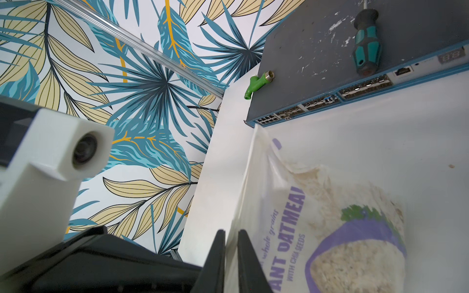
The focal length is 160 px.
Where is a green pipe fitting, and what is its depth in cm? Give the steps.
Location: (258, 82)
Endpoints: (245, 92), (271, 71)
Span in pixels = √((271 − 245)² + (92 − 71)²) = 33 px
Real span ≈ 9.2 cm
Depth = focal length × real span / span in pixels = 160 × 9.2 / 33 = 44.6 cm
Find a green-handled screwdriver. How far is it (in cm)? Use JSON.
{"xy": [367, 50], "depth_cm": 20.5}
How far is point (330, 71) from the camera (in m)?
0.276
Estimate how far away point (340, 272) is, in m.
0.113
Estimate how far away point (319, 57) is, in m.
0.309
